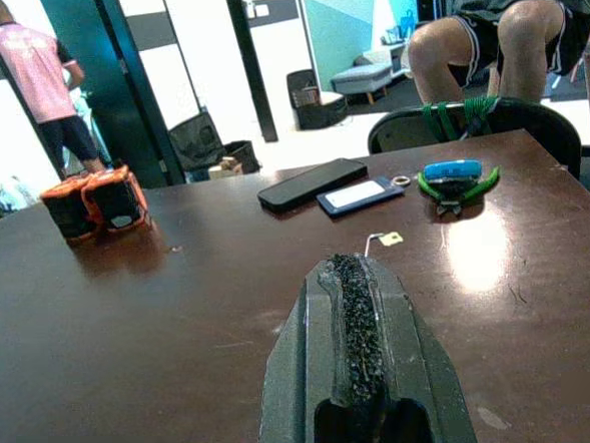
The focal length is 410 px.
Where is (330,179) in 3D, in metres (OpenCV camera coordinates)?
(0.052, -0.061, 0.613)

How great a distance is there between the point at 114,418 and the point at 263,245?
0.824 feet

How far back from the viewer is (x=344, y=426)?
68 mm

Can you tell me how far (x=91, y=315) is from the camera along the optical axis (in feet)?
1.475

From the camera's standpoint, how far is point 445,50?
3.320 feet

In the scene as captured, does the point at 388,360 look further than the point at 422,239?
No

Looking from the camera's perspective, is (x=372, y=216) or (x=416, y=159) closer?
(x=372, y=216)

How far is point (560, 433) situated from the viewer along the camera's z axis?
0.687ft

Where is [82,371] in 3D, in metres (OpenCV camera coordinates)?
(-0.188, 0.133, 0.364)

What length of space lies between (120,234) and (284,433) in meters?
0.656

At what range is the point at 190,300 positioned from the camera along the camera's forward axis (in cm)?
42.7

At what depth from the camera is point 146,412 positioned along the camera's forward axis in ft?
0.986

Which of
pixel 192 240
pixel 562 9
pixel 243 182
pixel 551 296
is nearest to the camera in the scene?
pixel 551 296

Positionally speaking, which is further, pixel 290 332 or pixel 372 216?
pixel 372 216

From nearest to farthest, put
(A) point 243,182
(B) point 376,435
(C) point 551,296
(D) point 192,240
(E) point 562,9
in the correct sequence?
(B) point 376,435 < (C) point 551,296 < (D) point 192,240 < (A) point 243,182 < (E) point 562,9

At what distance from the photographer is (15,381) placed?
14.78 inches

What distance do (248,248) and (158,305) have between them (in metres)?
0.125

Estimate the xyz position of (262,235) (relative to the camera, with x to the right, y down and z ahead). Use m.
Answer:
(-0.042, 0.018, 0.531)

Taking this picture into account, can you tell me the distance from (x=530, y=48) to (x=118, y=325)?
968mm

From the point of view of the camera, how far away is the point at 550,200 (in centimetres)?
42.1

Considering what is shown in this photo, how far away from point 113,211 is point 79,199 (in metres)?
0.057

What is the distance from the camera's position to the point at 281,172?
0.743 m

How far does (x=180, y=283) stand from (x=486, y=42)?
104.0 cm
